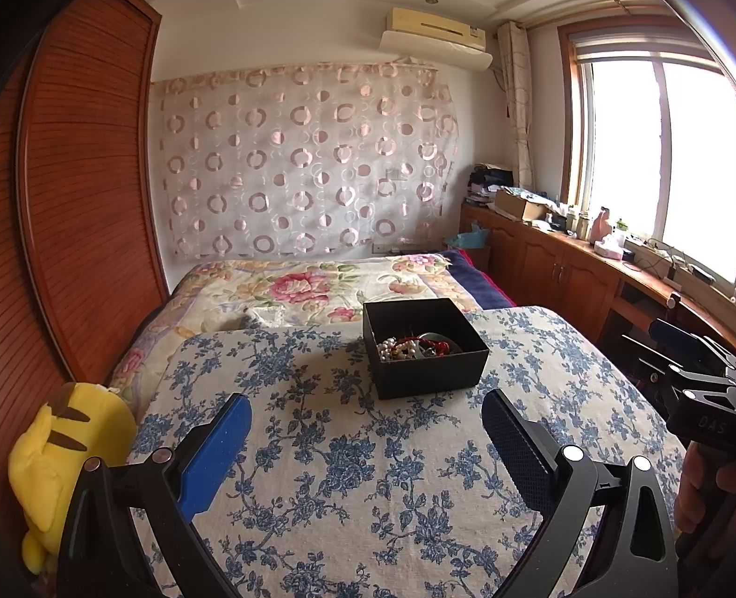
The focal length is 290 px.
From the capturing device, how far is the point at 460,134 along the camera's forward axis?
1991mm

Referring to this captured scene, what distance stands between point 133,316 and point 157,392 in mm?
848

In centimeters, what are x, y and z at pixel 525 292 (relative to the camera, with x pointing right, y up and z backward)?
(100.6, 5.0, -164.5)

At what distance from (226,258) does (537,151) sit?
2.576 metres

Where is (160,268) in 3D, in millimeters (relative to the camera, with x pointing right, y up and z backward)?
(-982, 157, -1105)

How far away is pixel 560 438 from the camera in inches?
9.54

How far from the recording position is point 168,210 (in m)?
1.751

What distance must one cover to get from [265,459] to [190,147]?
2.219 metres

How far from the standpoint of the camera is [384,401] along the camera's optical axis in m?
0.311

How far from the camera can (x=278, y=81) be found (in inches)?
61.05

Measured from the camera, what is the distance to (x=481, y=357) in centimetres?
30.5

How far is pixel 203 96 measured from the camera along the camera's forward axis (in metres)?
1.441

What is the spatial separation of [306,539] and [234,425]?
166 mm

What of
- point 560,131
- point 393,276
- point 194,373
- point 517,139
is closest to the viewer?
point 194,373

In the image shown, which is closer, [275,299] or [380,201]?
[275,299]

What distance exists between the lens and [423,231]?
7.461ft

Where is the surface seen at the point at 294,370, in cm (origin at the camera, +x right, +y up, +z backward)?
(-9.4, -9.1, -35.2)

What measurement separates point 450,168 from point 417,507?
234.4 centimetres

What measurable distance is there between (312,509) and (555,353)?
0.406 m

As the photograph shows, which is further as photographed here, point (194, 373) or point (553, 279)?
point (553, 279)

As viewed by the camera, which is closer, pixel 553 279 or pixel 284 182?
pixel 553 279

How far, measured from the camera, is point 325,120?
69.55 inches

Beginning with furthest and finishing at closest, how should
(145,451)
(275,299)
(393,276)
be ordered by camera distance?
(393,276) > (275,299) > (145,451)
